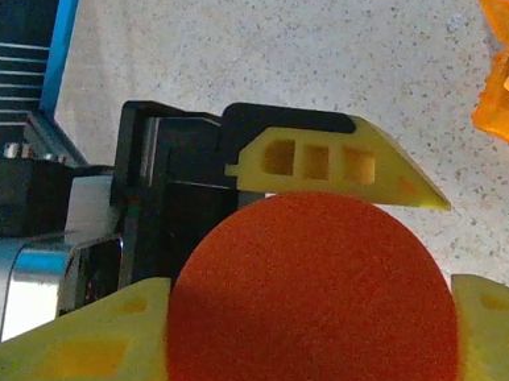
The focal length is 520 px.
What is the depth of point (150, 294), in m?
0.083
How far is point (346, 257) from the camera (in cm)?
8.0
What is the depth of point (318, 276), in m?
0.079
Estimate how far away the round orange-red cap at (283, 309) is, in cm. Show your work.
Actual size: about 4.3 cm
Endpoints: (170, 309), (454, 309)
Apparent size = 454 - 170 = 284 px
Depth = focal length * actual size / apparent size = 520 * 4.3 / 284 = 7.9 cm
